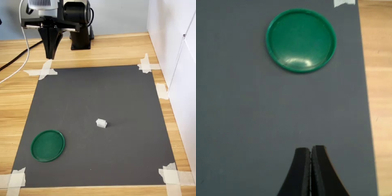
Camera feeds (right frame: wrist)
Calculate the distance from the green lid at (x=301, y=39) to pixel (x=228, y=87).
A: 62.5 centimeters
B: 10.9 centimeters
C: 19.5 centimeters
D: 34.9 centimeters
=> B
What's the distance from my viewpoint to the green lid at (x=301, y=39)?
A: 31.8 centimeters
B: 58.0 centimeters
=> A
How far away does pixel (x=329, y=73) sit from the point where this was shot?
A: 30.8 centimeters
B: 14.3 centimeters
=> A
